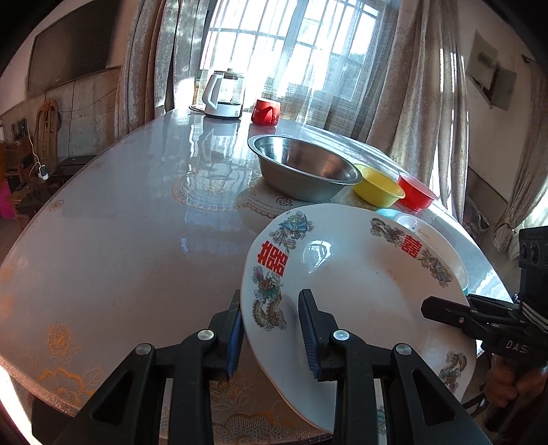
(1) How far does the surface at (397, 319) sit from the surface at (101, 284)? Use cm.
Solution: 24.8
(2) I want to know how far the surface at (404, 90) is from the camera. Use cm.
Solution: 76.9
(3) What's the distance between the surface at (202, 241) and the surface at (373, 123)? Use cm.
Solution: 119.5
